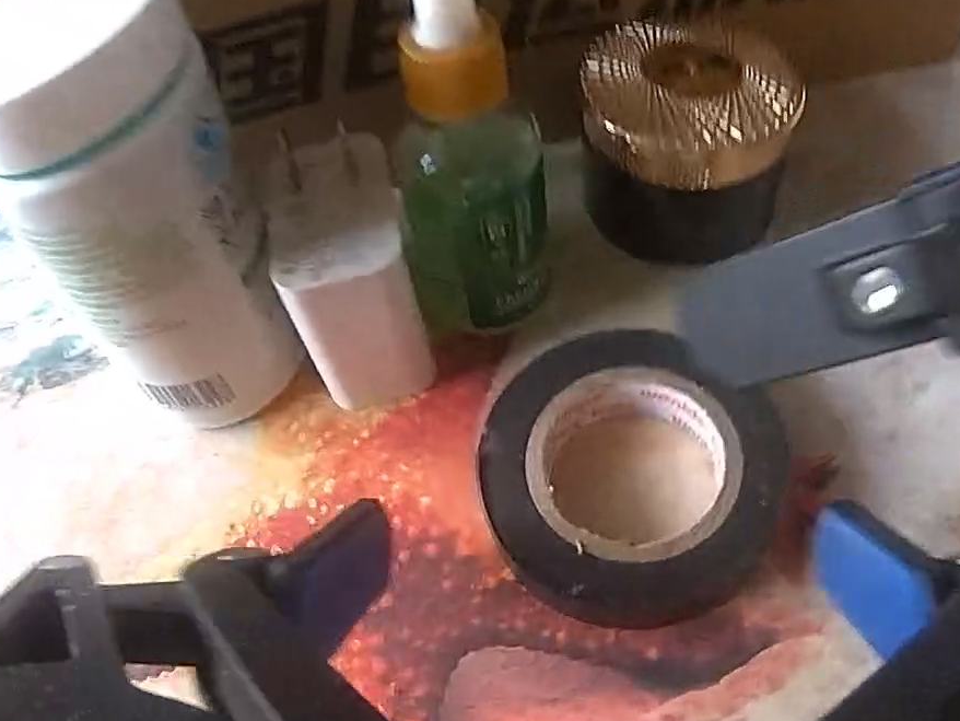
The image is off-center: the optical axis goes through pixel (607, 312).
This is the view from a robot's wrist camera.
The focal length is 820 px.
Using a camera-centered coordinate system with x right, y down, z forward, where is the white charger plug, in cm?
(-5.2, -1.0, 16.3)
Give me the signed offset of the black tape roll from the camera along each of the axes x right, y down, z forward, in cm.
(0.7, 3.4, 18.2)
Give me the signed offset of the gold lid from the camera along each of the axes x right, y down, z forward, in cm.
(2.2, -4.6, 19.3)
